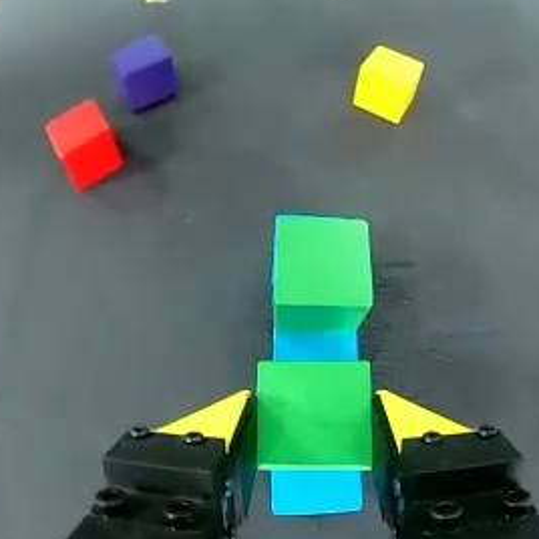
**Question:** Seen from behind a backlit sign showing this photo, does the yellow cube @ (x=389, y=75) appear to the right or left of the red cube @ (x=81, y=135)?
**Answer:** Left.

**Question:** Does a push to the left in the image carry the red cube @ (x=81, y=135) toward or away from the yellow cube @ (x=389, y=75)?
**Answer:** Away from.

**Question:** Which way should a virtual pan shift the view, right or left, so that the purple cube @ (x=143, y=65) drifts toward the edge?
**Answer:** Right.

